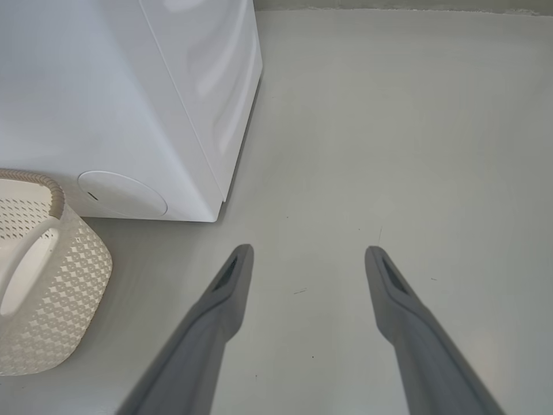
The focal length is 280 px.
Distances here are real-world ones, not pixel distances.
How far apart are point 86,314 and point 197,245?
5.46 inches

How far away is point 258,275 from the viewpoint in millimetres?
340

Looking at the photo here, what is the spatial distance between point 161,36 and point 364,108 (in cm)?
34.7

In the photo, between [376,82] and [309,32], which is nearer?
[376,82]

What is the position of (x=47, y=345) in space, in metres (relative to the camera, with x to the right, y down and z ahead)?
(-0.220, 0.133, 0.280)

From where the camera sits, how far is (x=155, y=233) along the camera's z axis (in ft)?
1.295

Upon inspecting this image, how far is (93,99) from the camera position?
0.740ft

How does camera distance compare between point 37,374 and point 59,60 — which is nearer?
point 59,60

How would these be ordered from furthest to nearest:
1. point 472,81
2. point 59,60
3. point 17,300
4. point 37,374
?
1. point 472,81
2. point 37,374
3. point 17,300
4. point 59,60

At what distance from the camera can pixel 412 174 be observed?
0.388 m

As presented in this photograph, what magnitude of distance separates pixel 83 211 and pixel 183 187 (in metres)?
0.168

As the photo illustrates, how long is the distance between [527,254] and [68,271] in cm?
50.0

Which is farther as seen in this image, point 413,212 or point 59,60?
point 413,212

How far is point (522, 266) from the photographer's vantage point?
29.7 centimetres

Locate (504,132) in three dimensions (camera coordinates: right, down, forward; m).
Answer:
(0.355, -0.118, 0.407)

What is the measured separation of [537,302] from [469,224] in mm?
107

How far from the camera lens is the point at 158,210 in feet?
1.168

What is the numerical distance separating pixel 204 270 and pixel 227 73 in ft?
0.829

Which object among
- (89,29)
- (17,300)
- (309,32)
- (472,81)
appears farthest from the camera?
(309,32)

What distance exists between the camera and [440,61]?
0.523 metres

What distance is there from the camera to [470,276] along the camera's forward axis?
0.983 feet

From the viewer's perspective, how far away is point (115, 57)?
0.194m

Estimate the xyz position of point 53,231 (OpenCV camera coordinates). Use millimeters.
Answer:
(-207, 23, 273)
